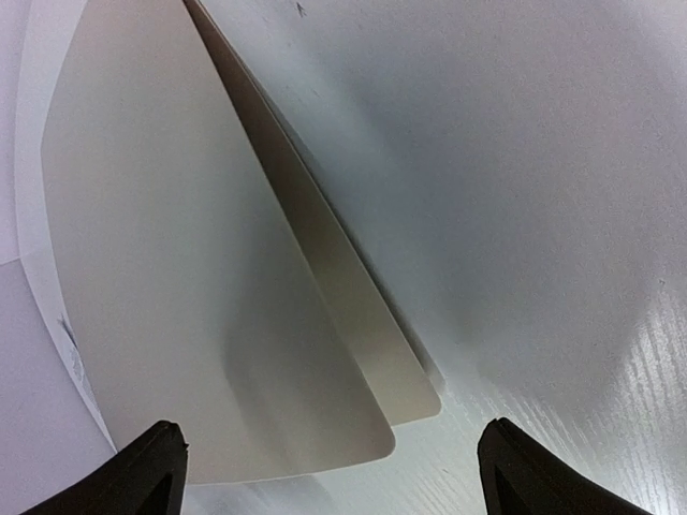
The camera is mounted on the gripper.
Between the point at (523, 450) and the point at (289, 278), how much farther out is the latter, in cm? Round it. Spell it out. seven centimetres
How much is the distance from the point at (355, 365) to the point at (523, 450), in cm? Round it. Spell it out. eight centimetres
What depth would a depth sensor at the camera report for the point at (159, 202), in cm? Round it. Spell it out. eighteen centimetres
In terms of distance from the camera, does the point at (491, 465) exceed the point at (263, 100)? no
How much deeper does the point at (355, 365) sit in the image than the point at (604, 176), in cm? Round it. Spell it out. seven centimetres
